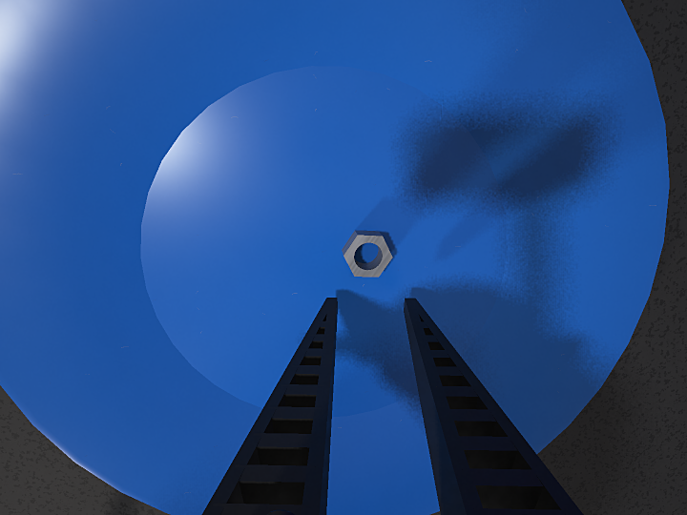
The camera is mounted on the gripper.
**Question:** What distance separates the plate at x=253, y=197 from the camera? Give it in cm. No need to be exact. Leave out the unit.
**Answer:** 13

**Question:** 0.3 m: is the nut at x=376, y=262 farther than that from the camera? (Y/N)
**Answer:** N

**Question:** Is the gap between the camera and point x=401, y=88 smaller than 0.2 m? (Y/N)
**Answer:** Y

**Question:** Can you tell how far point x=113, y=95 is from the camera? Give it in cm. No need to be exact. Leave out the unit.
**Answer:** 11

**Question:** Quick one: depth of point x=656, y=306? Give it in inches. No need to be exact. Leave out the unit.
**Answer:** 7

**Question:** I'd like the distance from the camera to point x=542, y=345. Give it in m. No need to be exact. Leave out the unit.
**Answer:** 0.15

